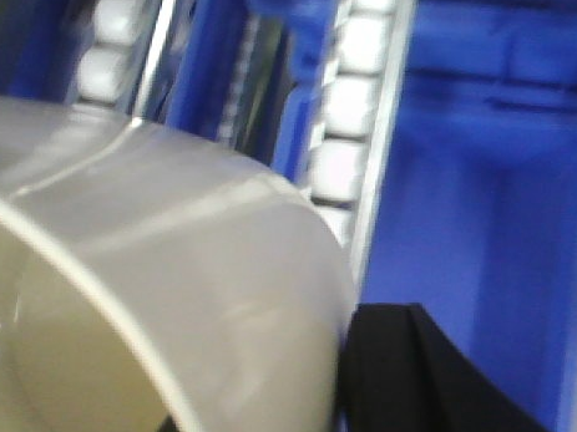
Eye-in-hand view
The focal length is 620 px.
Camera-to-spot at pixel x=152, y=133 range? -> Somewhere near 11.0 centimeters.
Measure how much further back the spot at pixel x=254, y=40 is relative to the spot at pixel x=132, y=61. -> Looks like 57.3 centimeters.
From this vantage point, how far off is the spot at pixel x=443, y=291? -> Maybe 79.3 centimeters.
